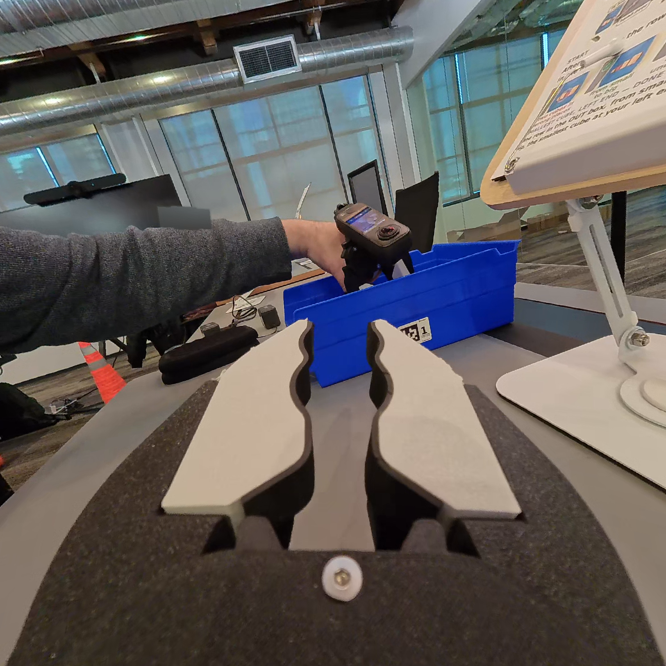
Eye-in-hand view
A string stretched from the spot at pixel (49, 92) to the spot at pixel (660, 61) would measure 17.0 ft.
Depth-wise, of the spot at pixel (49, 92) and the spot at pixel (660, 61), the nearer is the spot at pixel (660, 61).
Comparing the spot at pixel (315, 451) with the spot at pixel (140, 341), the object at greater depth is the spot at pixel (140, 341).
